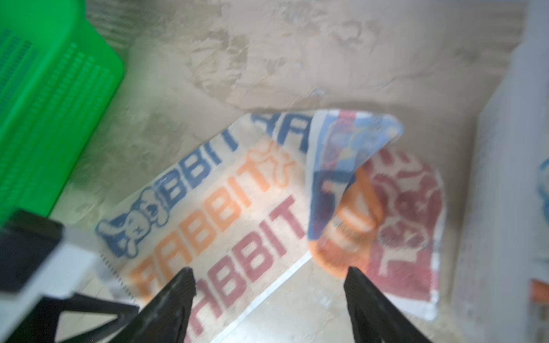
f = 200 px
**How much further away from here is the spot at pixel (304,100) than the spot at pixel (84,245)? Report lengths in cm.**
11.5 cm.

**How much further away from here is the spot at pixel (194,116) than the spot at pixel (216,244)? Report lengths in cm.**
4.1 cm.

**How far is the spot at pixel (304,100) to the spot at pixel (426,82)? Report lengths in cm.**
Just about 13.4 cm.

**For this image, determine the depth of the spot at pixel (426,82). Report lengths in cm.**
22.5 cm.

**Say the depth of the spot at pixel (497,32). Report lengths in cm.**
The depth is 22.2 cm.

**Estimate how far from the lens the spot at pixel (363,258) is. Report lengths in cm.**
Depth: 19.9 cm.

